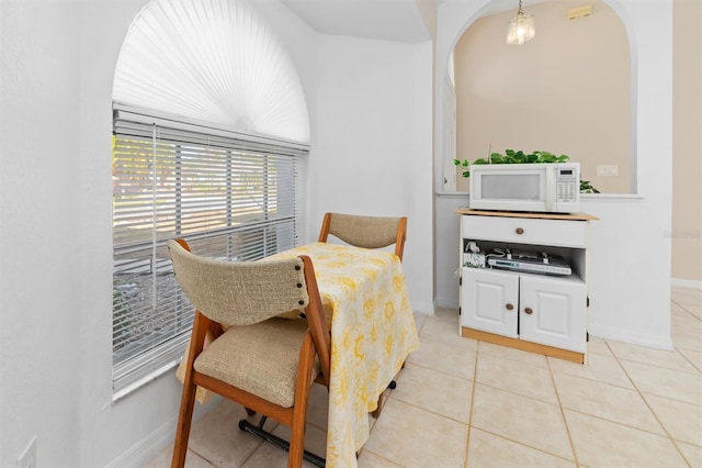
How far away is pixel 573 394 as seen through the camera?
5.28 feet

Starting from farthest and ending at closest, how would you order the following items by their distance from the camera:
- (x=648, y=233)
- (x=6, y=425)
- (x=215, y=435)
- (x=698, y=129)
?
(x=698, y=129) > (x=648, y=233) > (x=215, y=435) > (x=6, y=425)

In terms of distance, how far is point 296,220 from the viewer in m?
2.37

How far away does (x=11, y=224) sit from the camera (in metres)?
0.75

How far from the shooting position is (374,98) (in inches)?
100.0

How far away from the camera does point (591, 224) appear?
2201 mm

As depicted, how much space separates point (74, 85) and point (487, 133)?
3.90 metres

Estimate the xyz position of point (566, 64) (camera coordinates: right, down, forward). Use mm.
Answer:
(2374, -1867, 3422)

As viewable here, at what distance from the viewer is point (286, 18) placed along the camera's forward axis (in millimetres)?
2084

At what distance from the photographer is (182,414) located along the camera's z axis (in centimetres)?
109

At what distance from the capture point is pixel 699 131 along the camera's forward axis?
2.96 metres

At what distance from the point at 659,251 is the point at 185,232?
113 inches

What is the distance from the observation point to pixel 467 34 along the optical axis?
149 inches

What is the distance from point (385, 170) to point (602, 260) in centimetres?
170

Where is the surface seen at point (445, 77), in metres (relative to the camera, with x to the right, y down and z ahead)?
(0.87, -1.44, 2.85)

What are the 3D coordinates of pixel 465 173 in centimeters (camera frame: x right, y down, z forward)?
(83, -44, 226)

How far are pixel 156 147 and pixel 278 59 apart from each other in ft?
3.67

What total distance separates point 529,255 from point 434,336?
0.87 m

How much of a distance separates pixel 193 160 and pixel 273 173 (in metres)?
0.65

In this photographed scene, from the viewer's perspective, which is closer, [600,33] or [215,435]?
[215,435]

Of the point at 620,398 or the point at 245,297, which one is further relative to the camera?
the point at 620,398

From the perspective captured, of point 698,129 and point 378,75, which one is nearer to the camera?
point 378,75

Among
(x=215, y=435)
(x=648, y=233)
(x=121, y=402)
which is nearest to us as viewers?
(x=121, y=402)
